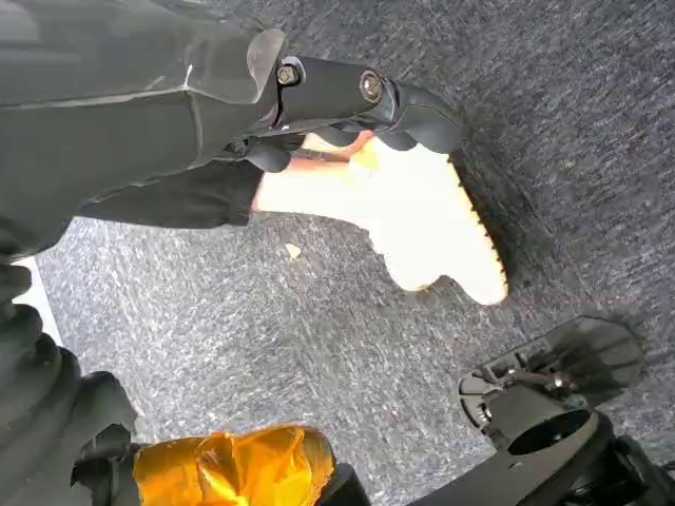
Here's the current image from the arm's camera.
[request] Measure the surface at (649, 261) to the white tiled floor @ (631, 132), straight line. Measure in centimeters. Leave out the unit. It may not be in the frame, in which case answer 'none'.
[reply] none
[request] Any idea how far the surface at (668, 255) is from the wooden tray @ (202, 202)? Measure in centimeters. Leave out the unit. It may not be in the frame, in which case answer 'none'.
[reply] none
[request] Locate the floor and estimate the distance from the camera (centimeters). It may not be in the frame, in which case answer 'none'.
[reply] (631, 158), 51.7 cm
